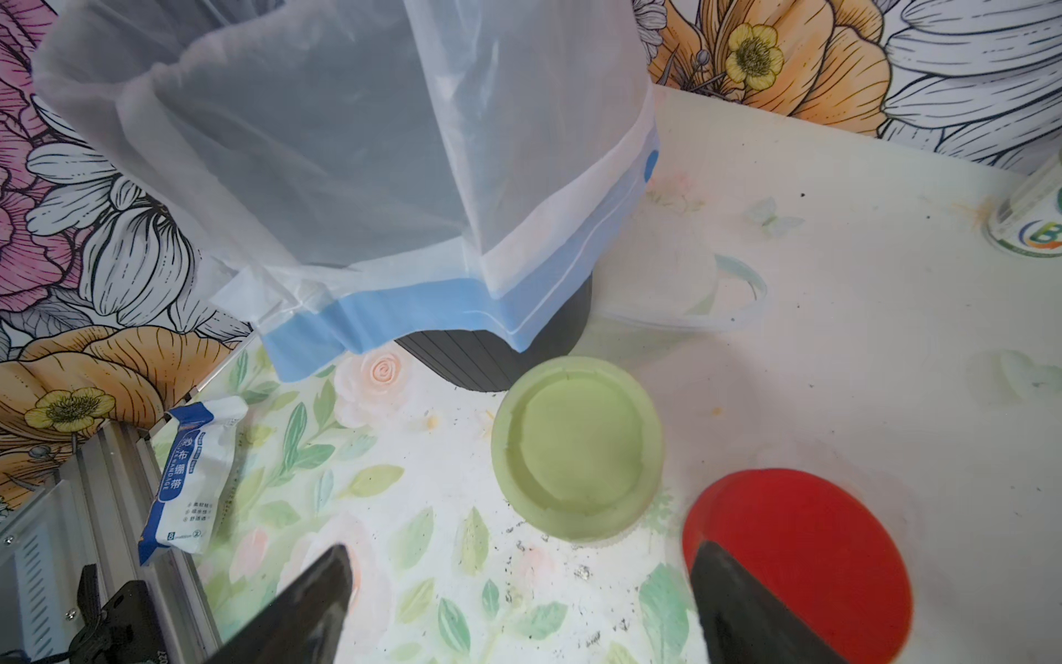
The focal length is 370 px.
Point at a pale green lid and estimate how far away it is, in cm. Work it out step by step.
Position in the image: (577, 441)
Edges: (492, 449), (662, 449)
Span in the image = 662 - 492 = 170 px
Actual span ≈ 7.6 cm
Distance from the camera = focal length × actual span / span in the image = 370 × 7.6 / 170 = 16.5 cm
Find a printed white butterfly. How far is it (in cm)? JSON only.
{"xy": [776, 224], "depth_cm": 34.0}
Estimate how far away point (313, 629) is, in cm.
7.6
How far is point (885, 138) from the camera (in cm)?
36.0
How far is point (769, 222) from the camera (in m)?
0.34
